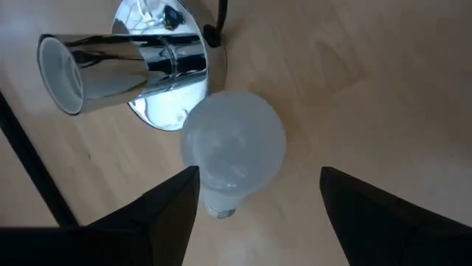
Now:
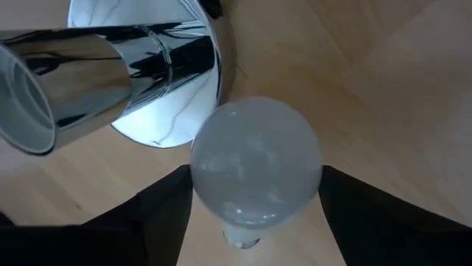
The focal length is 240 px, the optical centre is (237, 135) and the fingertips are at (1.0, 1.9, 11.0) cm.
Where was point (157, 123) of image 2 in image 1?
[160, 110]
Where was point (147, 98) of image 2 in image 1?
[157, 89]
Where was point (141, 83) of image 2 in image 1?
[155, 74]
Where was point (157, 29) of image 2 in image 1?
[172, 43]
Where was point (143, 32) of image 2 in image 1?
[162, 43]
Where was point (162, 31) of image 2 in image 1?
[175, 44]
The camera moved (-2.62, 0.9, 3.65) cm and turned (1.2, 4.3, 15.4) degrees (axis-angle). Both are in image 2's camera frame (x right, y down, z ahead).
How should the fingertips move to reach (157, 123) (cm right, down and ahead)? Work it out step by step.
Same point in image 1: (160, 110)
Lens distortion: small
With the camera's turn undone = (160, 110) rotated by (-1.2, -4.3, -15.4) degrees = (137, 139)
Disparity in x = 137 − 157 = -20 px
Pixels from centre = 137 − 237 = -100 px
Depth = (focal length × move right − pixels from centre × move ahead) ÷ disparity = (240 × (-2.62) − (-100) × 3.65) ÷ (-20) = (-628.8 − (-365)) ÷ (-20) = -263.8 ÷ (-20) = 13.2 cm
Right of the camera = (x − centre x) × depth ÷ focal length = (157 − 237) × 13.2 ÷ 240 = -4.4 cm
Down from the camera = (y − centre y) × depth ÷ focal length = (123 − 135) × 13.2 ÷ 240 = -0.7 cm
Offset = (right, down, depth) − fingertips = (-4.4, -0.7, 13.2) − (1.0, 1.9, 11.0) = (-5.4, -2.6, 2.2) cm
Between the fingers? no
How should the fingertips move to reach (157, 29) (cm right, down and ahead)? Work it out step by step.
Same point in image 1: (172, 43)
Lens distortion: small
With the camera's turn undone = (172, 43) rotated by (-1.2, -4.3, -15.4) degrees = (131, 70)
Disparity in y = 70 − 29 = 41 px
Pixels from centre = 70 − 135 = -65 px
Depth = (focal length × move down − pixels from centre × move ahead) ÷ disparity = (240 × 0.9 − (-65) × 3.65) ÷ 41 = (216 − (-237.25)) ÷ 41 = 453.25 ÷ 41 = 11.1 cm
Right of the camera = (x − centre x) × depth ÷ focal length = (157 − 237) × 11.1 ÷ 240 = -3.7 cm
Down from the camera = (y − centre y) × depth ÷ focal length = (29 − 135) × 11.1 ÷ 240 = -4.9 cm
Offset = (right, down, depth) − fingertips = (-3.7, -4.9, 11.1) − (1.0, 1.9, 11.0) = (-4.7, -6.8, 0.1) cm
Between the fingers? no
